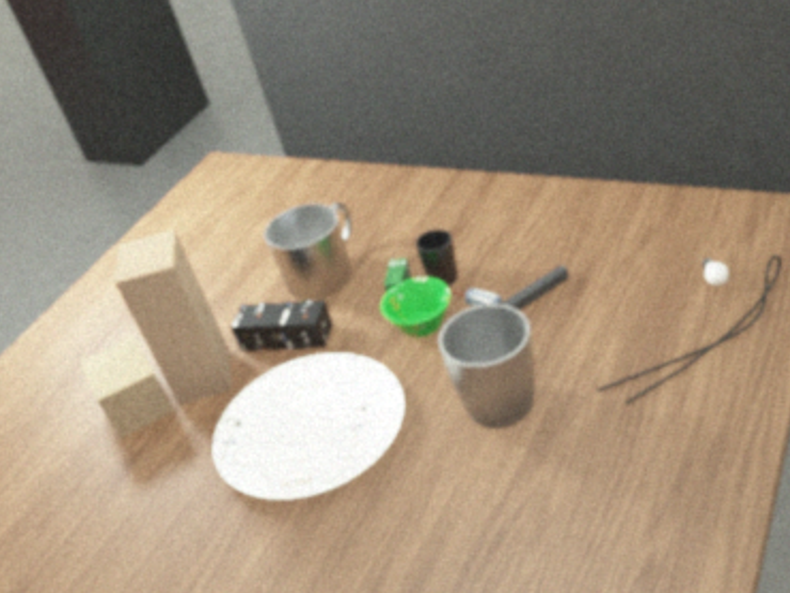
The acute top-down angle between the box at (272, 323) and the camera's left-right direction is 12 deg.
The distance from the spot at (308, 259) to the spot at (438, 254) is 16.2 cm.
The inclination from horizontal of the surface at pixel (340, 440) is 0 deg.
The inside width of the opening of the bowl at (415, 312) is 7.5 cm.
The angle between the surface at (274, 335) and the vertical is 2 deg.
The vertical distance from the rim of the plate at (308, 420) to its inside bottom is 1.2 cm.
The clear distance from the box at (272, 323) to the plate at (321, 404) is 2.7 cm.
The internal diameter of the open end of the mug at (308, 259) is 8.9 cm.
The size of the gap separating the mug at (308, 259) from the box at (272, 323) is 4.7 cm.
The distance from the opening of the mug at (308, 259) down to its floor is 7.9 cm.
